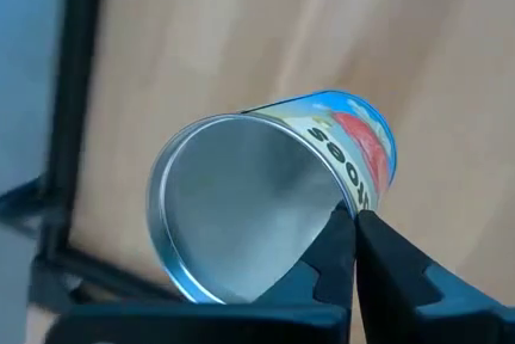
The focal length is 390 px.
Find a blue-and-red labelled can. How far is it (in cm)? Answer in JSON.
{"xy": [258, 169], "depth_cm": 13.7}
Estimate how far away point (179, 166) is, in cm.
12.6
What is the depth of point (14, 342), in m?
1.701
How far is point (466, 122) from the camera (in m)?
0.272
